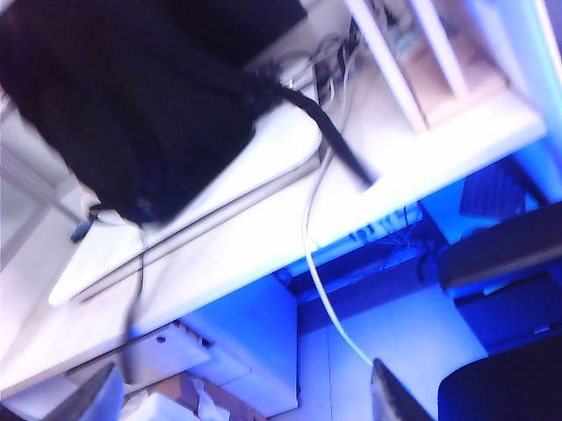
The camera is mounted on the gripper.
**The flat white slab seen at (271, 148) from the point at (534, 75), distance?**
42.4 cm

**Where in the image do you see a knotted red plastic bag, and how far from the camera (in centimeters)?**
No knotted red plastic bag visible

